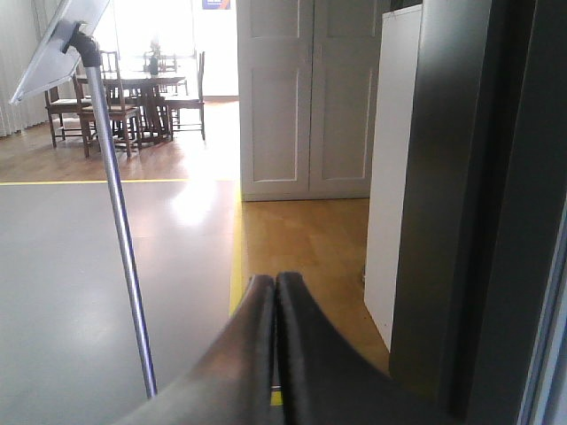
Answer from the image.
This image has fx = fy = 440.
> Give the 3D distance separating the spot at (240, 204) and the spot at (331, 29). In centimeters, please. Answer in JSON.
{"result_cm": 109}
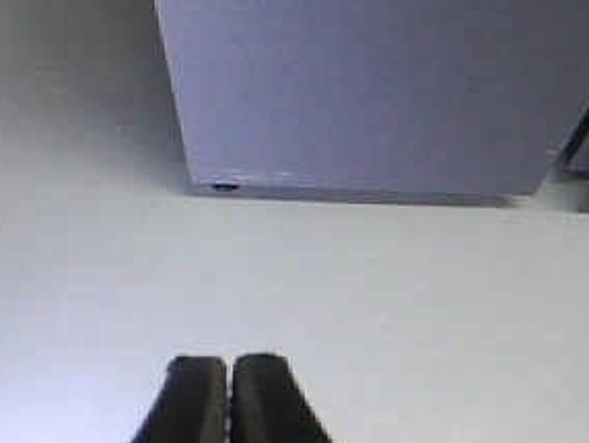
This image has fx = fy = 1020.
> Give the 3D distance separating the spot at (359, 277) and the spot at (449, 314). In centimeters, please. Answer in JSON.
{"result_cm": 11}
